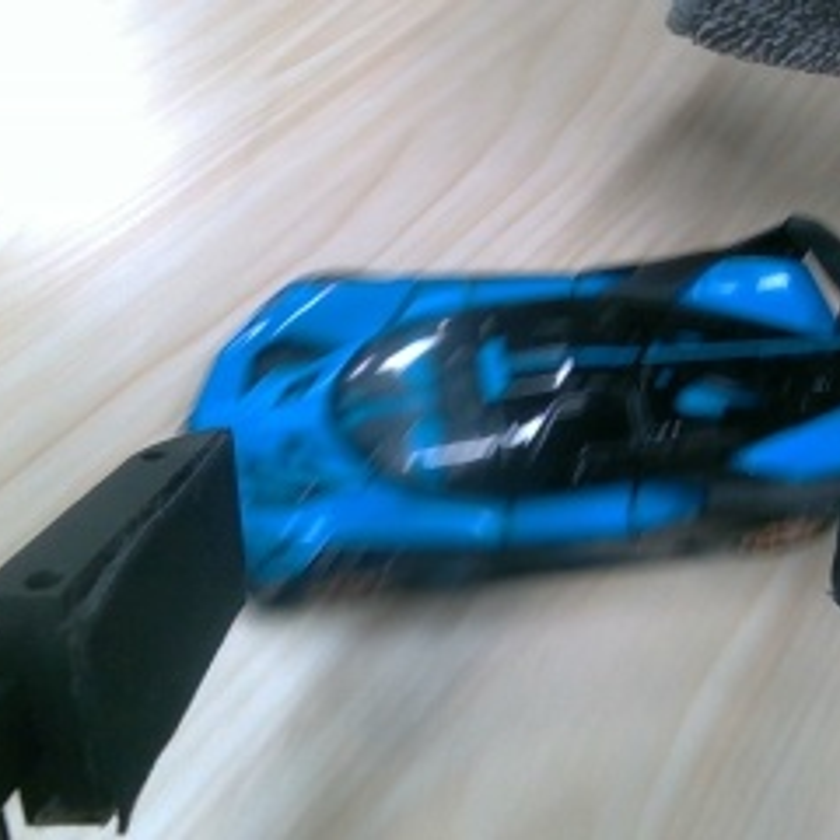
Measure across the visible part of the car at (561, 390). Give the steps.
Actual size ~ 6.2 cm
Opposite edges: (547, 273), (582, 561)
Size in the image = sqrt((582 - 547)**2 + (561 - 273)**2) = 290 px
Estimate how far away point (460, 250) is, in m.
0.200
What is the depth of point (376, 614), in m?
0.154
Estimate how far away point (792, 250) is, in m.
0.166
